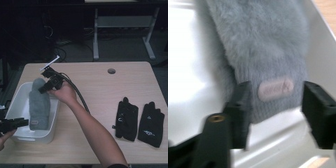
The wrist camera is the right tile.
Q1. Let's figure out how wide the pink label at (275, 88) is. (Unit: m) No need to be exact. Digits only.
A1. 0.02

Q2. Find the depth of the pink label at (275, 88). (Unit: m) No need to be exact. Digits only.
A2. 0.15

